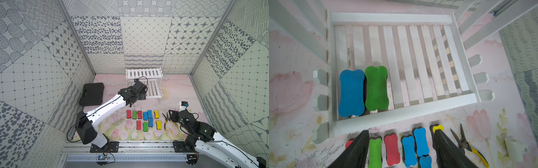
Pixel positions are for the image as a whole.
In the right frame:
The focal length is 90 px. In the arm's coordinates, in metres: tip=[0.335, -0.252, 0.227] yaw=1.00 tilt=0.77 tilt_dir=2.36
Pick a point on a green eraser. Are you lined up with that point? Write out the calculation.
Green eraser: pixel (376, 88)
Spot straight below the gripper: (388, 118)
Gap right in the picture ~ -0.030 m
Gap up in the picture ~ 0.057 m
Picture right, in the arm's axes = (cos(yaw), sin(yaw)) = (cos(1.00), sin(1.00)) = (0.540, 0.841)
Picture up, in the arm's axes = (-sin(yaw), cos(yaw)) = (-0.841, 0.540)
Move = gap right * picture right + gap up * picture up = -0.030 * (0.540, 0.841) + 0.057 * (-0.841, 0.540) = (-0.064, 0.006) m
New position = tip + move = (0.335, -0.252) + (-0.064, 0.006) = (0.271, -0.246) m
Length of the move = sqrt((-0.064)**2 + 0.006**2) = 0.064 m
Lined up (within 0.02 m)? 0.064 >= 0.02, so no
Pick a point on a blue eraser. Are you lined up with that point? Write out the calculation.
Blue eraser: pixel (351, 93)
Spot straight below the gripper: (388, 118)
Gap right in the picture ~ -0.069 m
Gap up in the picture ~ 0.047 m
Picture right, in the arm's axes = (cos(yaw), sin(yaw)) = (cos(1.00), sin(1.00)) = (0.540, 0.841)
Picture up, in the arm's axes = (-sin(yaw), cos(yaw)) = (-0.841, 0.540)
Move = gap right * picture right + gap up * picture up = -0.069 * (0.540, 0.841) + 0.047 * (-0.841, 0.540) = (-0.077, -0.033) m
New position = tip + move = (0.335, -0.252) + (-0.077, -0.033) = (0.258, -0.285) m
Length of the move = sqrt((-0.077)**2 + (-0.033)**2) = 0.084 m
Lined up (within 0.02 m)? 0.084 >= 0.02, so no
